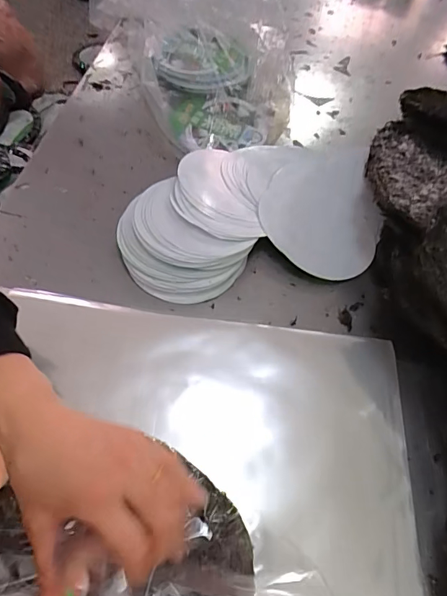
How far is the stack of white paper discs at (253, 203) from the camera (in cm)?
48.1
